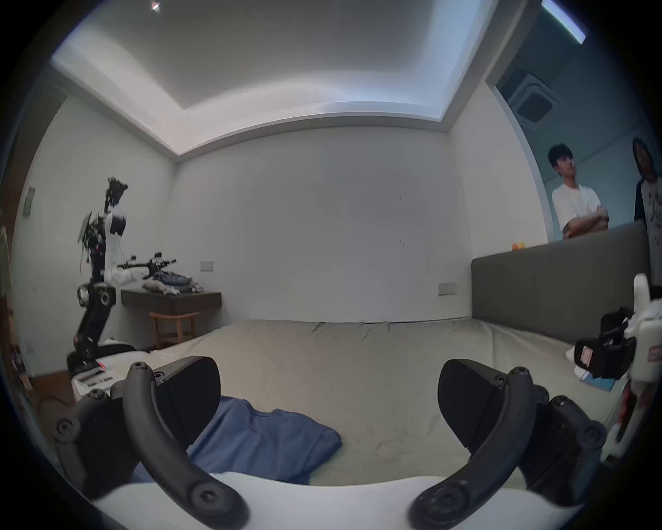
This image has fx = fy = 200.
Between the point at 431,289 and the point at 297,420, the greater distance from the camera belongs to the point at 431,289.
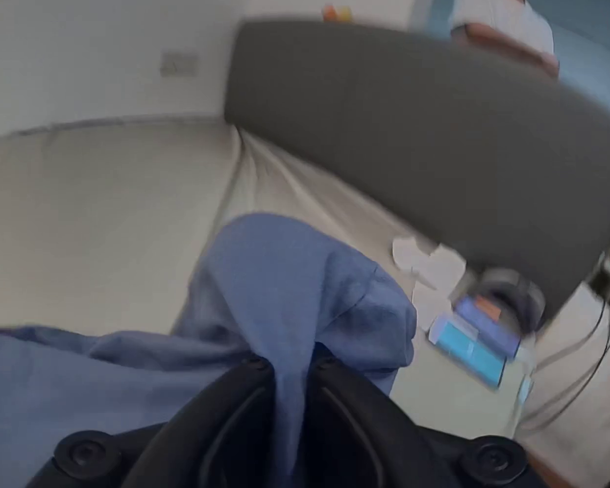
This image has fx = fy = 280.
Between the point at 88,272 and the point at 489,319, the greater distance from the camera belongs to the point at 489,319.
